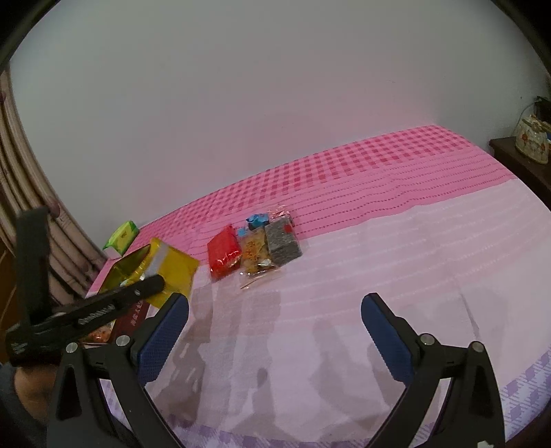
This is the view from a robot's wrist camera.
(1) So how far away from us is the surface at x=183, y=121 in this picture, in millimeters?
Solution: 456 millimeters
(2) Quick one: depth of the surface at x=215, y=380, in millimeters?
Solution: 176 millimeters
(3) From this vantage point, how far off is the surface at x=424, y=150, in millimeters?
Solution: 320 millimeters
